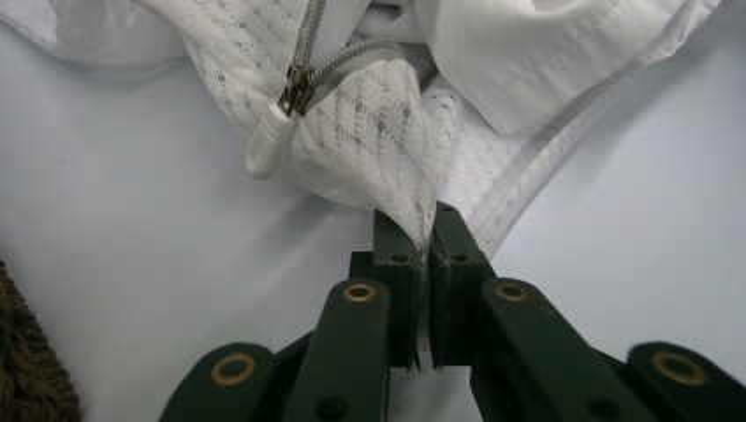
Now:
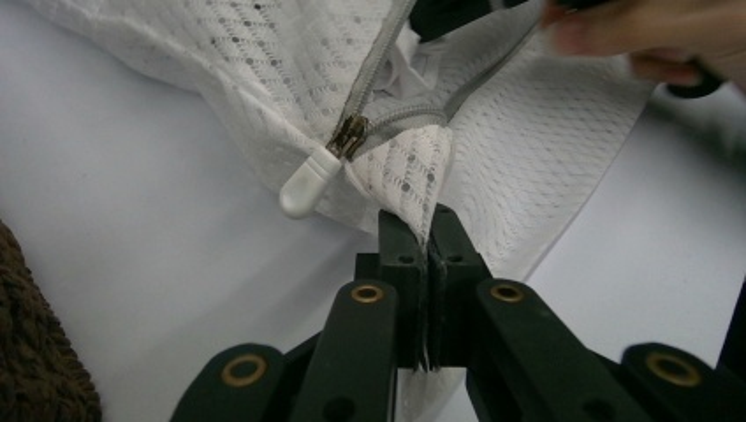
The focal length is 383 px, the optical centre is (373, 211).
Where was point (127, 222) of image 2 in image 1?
[110, 208]
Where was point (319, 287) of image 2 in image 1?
[320, 268]
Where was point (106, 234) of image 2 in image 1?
[88, 222]
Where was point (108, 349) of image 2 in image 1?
[89, 344]
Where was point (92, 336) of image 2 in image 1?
[72, 332]
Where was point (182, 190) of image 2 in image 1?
[168, 171]
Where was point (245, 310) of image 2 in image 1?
[238, 296]
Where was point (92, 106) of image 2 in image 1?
[73, 90]
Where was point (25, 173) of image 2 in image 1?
[2, 162]
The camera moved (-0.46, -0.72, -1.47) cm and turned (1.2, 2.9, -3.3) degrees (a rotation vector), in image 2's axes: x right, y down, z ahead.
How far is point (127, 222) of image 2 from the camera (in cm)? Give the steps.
Match in image 1: (110, 208)
Lens distortion: small
Corrected for the turn = (110, 208) rotated by (-1.2, -2.9, 3.3) degrees = (81, 200)
Parallax in x = 81 - 127 = -46 px
Pixels from centre = 81 - 373 = -292 px
Depth = (focal length * move right - pixels from centre * move ahead) / parallax = (383 * (-0.46) - (-292) * (-1.47)) / (-46) = (-176.18 - 429.24) / (-46) = -605.42 / (-46) = 13.2 cm
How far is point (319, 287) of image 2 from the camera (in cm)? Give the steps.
Match in image 1: (320, 268)
Lens distortion: small
Corrected for the turn = (320, 268) rotated by (-1.2, -2.9, 3.3) degrees = (296, 273)
Parallax in x = 296 - 319 = -23 px
Pixels from centre = 296 - 373 = -77 px
Depth = (focal length * move right - pixels from centre * move ahead) / parallax = (383 * (-0.46) - (-77) * (-1.47)) / (-23) = (-176.18 - 113.19) / (-23) = -289.37 / (-23) = 12.6 cm
